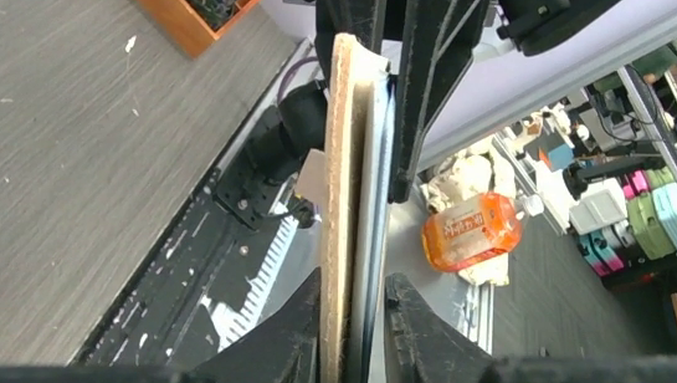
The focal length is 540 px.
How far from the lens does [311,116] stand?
59.1cm

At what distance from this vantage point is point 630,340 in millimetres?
5003

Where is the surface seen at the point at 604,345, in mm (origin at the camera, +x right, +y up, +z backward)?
(2230, -1286, -4340)

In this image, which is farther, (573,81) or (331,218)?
(573,81)

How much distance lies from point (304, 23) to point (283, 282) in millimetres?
460

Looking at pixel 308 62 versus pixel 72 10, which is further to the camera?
pixel 308 62

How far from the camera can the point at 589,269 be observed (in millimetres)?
4880

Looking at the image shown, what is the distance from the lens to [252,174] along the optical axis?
663 mm

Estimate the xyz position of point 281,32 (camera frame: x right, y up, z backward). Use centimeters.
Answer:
(-9.0, 25.2, -86.7)

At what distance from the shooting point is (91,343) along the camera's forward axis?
1.454 ft

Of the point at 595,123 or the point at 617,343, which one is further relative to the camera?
the point at 617,343

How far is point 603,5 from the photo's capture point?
18.17 inches

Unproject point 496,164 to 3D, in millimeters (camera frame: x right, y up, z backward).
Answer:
(311, 52, -1043)

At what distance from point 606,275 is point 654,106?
14.700ft

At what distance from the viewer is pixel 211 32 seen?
0.650 meters

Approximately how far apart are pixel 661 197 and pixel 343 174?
16.663 feet

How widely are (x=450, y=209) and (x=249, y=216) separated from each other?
0.406 m

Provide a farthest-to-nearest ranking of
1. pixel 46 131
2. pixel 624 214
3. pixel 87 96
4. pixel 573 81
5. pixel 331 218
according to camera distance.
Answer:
pixel 624 214, pixel 573 81, pixel 87 96, pixel 46 131, pixel 331 218

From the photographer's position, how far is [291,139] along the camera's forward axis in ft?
2.055

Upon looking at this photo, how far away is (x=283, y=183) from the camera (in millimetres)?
691

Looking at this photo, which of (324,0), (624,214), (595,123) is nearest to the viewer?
(324,0)

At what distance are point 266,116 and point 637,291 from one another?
6.029 meters

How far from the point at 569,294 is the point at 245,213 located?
4.152m
